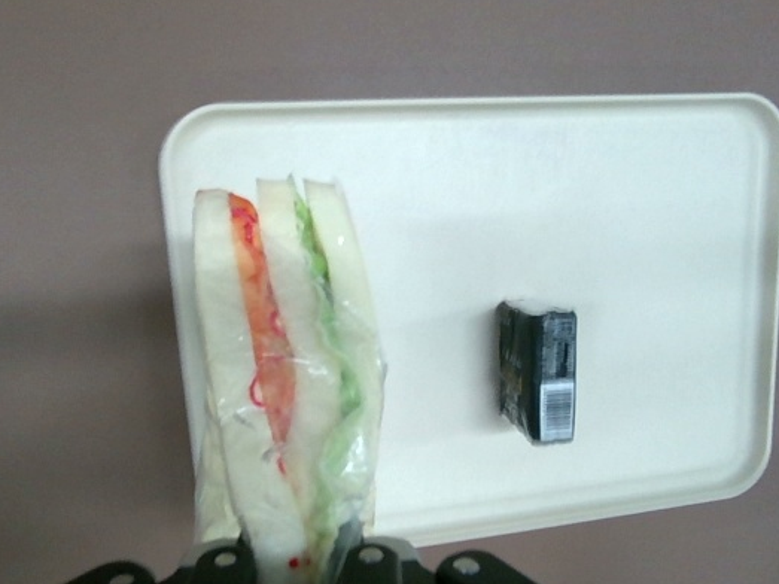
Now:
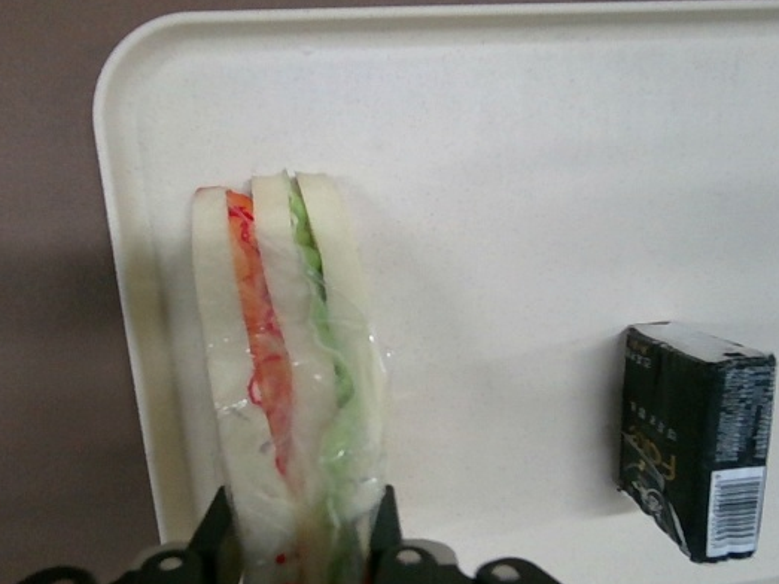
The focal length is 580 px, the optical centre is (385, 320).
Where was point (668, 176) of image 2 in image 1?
[523, 204]
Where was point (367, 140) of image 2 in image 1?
[328, 181]
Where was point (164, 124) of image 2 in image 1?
[200, 170]
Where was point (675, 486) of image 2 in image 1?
[522, 398]
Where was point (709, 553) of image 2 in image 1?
[542, 439]
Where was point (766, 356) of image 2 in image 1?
[568, 312]
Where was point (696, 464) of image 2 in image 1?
[531, 381]
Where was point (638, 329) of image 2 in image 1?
[506, 303]
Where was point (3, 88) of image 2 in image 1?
[100, 147]
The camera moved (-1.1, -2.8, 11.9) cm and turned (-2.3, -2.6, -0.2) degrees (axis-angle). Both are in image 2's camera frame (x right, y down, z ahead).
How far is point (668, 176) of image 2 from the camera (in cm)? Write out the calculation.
Same point in image 1: (523, 204)
Lens distortion: small
With the camera's turn undone = (523, 204) rotated by (2.3, 2.6, 0.2) degrees = (553, 179)
Disparity in x = 553 − 668 = -115 px
Pixels from centre = 553 − 385 = 168 px
Depth = (focal length × move right − pixels from centre × move ahead) / disparity = (580 × (-1.1) − 168 × 11.9) / (-115) = (-638 − 1999.2) / (-115) = -2637.2 / (-115) = 22.9 cm
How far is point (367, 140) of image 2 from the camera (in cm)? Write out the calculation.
Same point in image 1: (328, 181)
Lens distortion: small
With the camera's turn undone = (328, 181) rotated by (2.3, 2.6, 0.2) degrees = (355, 156)
Disparity in y = 156 − 140 = 16 px
Pixels from centre = 156 − 320 = -164 px
Depth = (focal length × move down − pixels from centre × move ahead) / disparity = (580 × (-2.8) − (-164) × 11.9) / 16 = (-1624 − (-1951.6)) / 16 = 327.6 / 16 = 20.5 cm
